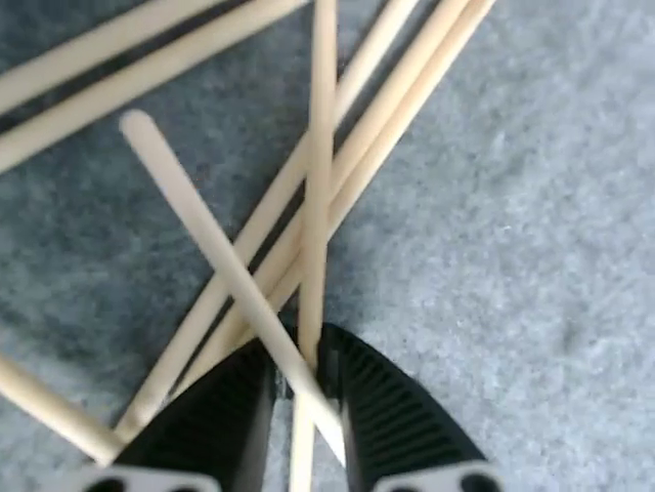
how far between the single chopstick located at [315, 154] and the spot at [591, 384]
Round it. 11cm
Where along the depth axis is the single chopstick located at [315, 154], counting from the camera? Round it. 11cm
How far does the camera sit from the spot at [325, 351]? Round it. 11cm
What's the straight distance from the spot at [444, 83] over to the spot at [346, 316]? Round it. 6cm
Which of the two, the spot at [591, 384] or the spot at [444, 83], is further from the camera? the spot at [591, 384]
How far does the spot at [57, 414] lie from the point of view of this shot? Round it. 10cm
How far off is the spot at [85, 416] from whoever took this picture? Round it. 10cm
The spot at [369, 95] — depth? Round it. 11cm
